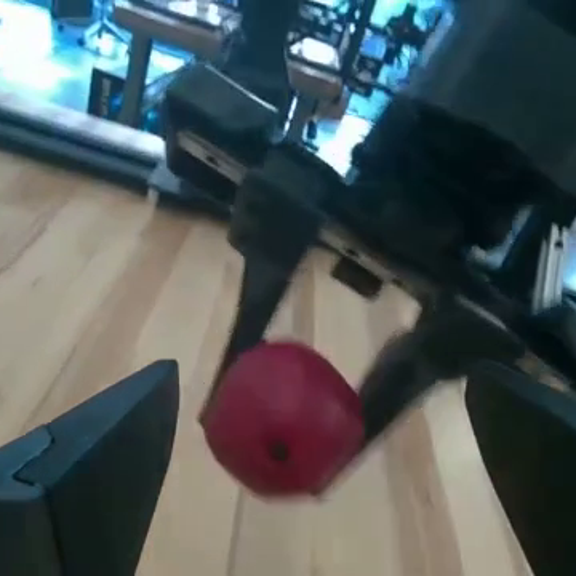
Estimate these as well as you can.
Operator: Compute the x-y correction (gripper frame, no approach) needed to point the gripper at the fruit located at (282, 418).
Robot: Left by 1.1 cm; down by 2.2 cm
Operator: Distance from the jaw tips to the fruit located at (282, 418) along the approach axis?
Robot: Approx. 2.1 cm
